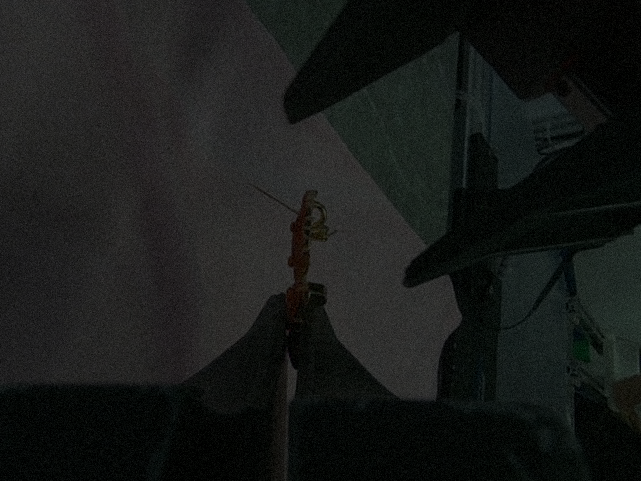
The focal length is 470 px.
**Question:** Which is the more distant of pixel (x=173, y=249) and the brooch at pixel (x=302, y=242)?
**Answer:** Pixel (x=173, y=249)

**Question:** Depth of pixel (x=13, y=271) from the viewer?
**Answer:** Approximately 6.4 inches

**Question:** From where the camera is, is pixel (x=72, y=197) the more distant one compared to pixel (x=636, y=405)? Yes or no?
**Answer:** No

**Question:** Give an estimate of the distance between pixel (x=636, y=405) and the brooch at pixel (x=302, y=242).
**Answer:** Approximately 41.5 inches

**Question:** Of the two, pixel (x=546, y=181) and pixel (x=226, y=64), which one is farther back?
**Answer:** Pixel (x=226, y=64)

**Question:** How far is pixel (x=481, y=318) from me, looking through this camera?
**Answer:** Approximately 20.0 inches

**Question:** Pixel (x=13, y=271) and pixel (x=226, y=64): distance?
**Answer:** Approximately 6.0 inches

